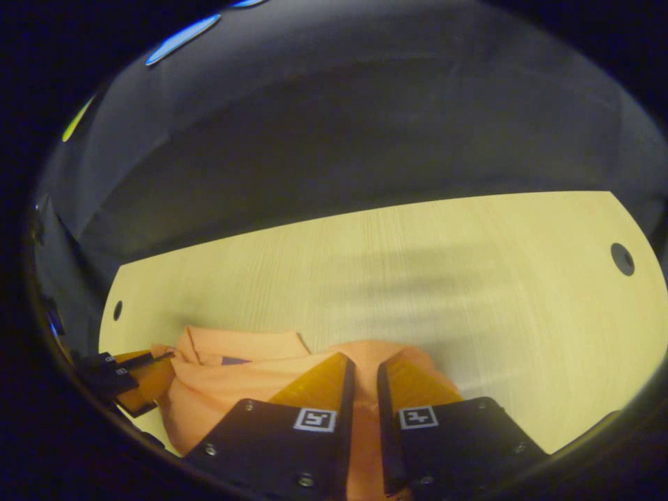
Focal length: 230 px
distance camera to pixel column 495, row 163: 22.1 centimeters
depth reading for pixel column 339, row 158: 23.7 centimeters
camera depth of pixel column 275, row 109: 18.3 centimeters
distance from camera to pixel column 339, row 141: 21.9 centimeters
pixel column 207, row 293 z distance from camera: 28.7 centimeters
